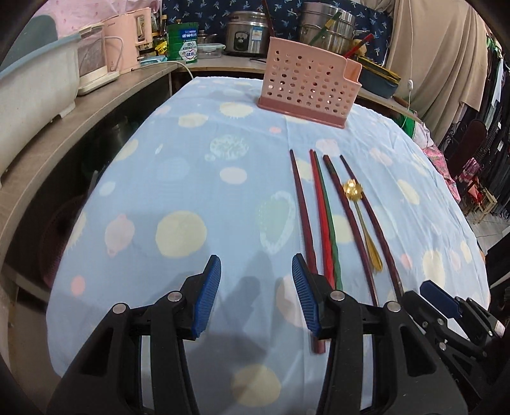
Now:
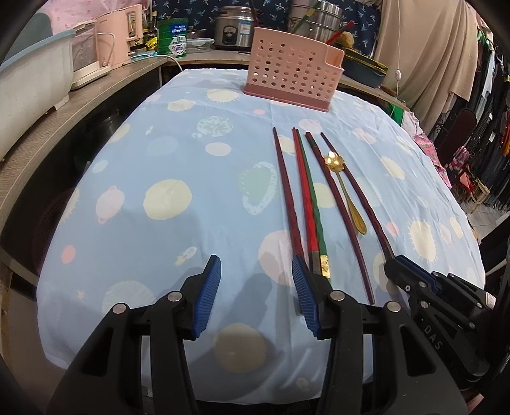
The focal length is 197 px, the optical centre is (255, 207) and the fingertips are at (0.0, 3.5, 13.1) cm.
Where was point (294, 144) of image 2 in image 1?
[312, 169]
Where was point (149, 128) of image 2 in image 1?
[159, 146]
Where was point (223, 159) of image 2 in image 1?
[239, 187]
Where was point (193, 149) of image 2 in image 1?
[206, 175]
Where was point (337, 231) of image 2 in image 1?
[354, 269]
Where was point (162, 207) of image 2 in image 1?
[176, 243]
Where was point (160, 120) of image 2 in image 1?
[170, 137]
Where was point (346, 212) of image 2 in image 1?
[364, 247]
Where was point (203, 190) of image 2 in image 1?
[219, 224]
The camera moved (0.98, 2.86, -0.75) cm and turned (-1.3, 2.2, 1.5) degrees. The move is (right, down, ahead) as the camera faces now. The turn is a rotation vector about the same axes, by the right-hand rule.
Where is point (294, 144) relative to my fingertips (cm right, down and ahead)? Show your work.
Same point in image 1: (312, 169)
Lens distortion: too large to triangulate
Depth ≈ 25.1 cm
Right of the camera ≈ 5.2 cm
Down from the camera ≈ -8.5 cm
From the fingertips = (right, down, depth) − fingertips = (5.2, -8.5, 25.1) − (0.0, 3.5, 13.1) = (5.2, -12.0, 12.0) cm
Between the fingers? no
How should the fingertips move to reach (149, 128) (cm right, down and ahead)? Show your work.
Same point in image 1: (159, 146)
Lens distortion: too large to triangulate
Depth ≈ 23.6 cm
Right of the camera ≈ -15.2 cm
Down from the camera ≈ -11.3 cm
From the fingertips = (right, down, depth) − fingertips = (-15.2, -11.3, 23.6) − (0.0, 3.5, 13.1) = (-15.2, -14.8, 10.5) cm
Between the fingers? no
